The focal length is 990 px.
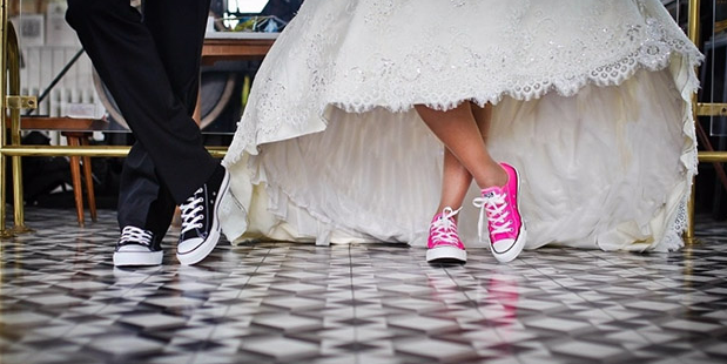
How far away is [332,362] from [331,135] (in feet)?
5.21

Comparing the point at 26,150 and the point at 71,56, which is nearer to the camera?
the point at 26,150

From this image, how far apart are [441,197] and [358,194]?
0.34 meters

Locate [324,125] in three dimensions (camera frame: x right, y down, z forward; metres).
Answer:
(-0.09, -0.13, 2.29)

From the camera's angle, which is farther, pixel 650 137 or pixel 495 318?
pixel 650 137

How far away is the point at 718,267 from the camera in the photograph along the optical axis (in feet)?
7.16

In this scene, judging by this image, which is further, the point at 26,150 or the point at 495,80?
the point at 26,150

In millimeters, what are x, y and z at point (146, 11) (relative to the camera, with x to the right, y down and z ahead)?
(-464, -365, 2113)

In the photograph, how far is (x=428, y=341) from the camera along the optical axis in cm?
130

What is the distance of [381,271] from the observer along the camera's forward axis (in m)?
2.05

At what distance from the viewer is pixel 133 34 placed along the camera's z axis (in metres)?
2.01

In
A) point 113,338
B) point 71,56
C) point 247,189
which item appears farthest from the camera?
point 71,56

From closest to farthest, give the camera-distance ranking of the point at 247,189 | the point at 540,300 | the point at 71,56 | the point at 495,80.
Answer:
the point at 540,300 → the point at 495,80 → the point at 247,189 → the point at 71,56

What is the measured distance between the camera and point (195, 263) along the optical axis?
7.06ft

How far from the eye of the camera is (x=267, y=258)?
89.9 inches

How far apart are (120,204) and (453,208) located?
2.49 feet

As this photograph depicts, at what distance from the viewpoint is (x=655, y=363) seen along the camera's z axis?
3.87ft

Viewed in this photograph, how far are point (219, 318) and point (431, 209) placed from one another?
131 centimetres

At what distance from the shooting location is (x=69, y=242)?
2.69 meters

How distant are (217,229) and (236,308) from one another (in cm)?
68

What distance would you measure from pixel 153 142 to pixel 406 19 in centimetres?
62

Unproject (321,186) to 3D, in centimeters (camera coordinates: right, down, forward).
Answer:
(-12, 1, 272)

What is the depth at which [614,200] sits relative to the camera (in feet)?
8.41
